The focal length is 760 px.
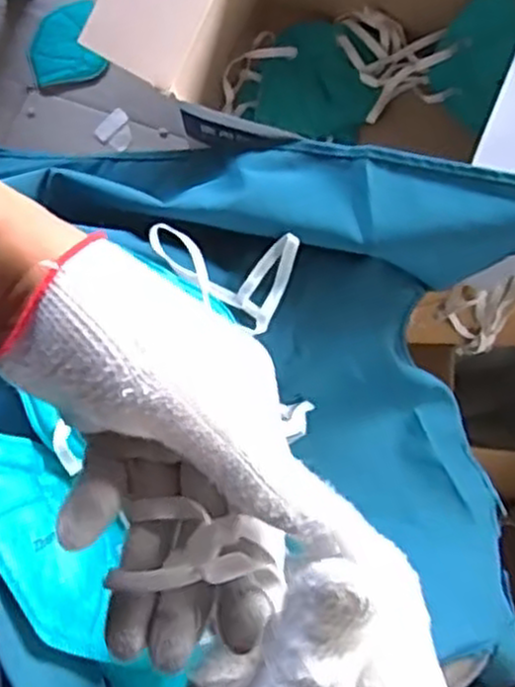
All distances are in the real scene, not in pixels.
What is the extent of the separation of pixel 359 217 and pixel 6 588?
0.909ft

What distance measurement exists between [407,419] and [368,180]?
191 mm

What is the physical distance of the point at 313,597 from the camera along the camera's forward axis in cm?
24.1

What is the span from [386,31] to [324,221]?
10.47 inches

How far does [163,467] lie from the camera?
0.942 ft

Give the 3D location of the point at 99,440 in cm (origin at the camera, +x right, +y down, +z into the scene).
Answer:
(-5.9, 3.4, 28.5)

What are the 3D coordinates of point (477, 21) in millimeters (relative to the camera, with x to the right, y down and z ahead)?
(167, -249, 579)

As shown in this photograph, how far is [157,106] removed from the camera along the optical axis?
984 mm

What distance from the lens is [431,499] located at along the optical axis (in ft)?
1.794

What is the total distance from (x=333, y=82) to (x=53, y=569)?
1.506 ft

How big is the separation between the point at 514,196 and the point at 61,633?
33.8 centimetres

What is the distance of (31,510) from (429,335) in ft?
1.522

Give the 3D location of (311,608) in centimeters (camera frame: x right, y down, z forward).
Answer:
(1.5, 7.7, 24.3)

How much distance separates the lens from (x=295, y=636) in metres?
0.246

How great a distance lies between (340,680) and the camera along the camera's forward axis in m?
0.244

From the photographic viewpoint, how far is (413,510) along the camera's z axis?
0.536 metres

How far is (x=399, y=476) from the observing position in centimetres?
54.8

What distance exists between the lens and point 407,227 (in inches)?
17.92
